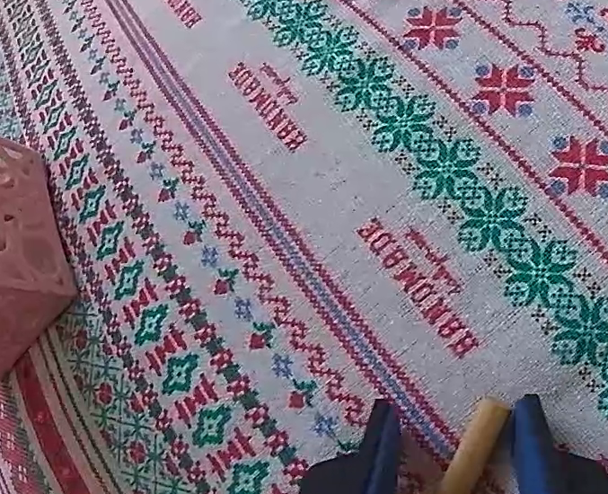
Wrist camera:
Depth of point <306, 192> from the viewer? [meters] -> approximately 0.148 m
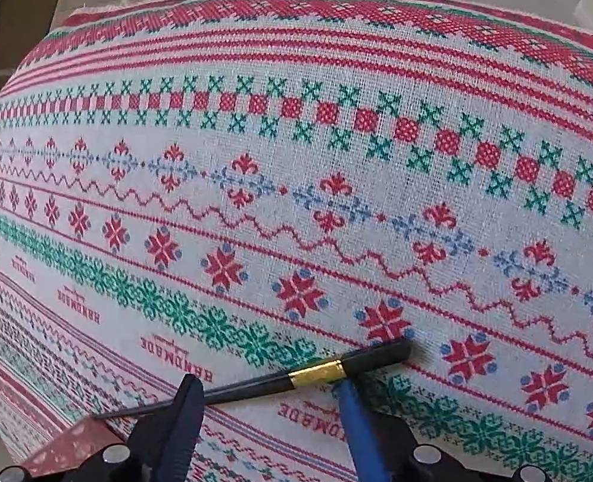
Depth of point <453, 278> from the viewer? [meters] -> approximately 0.093 m
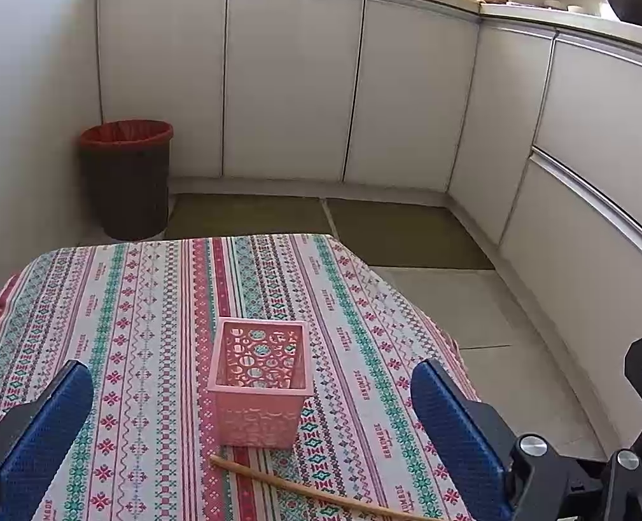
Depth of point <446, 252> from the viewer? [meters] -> approximately 1.188 m
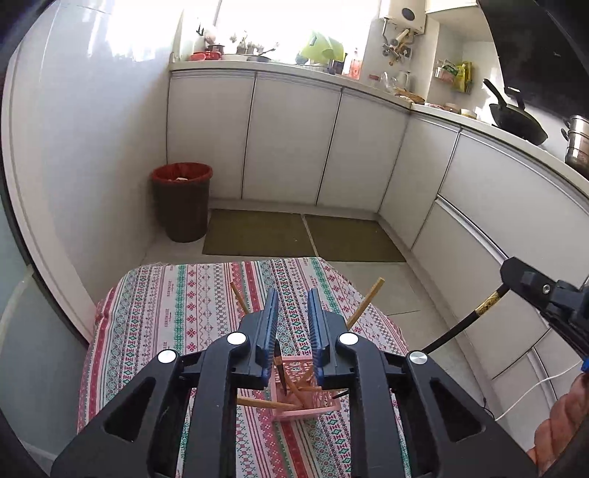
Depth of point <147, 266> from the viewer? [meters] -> approximately 0.438 m
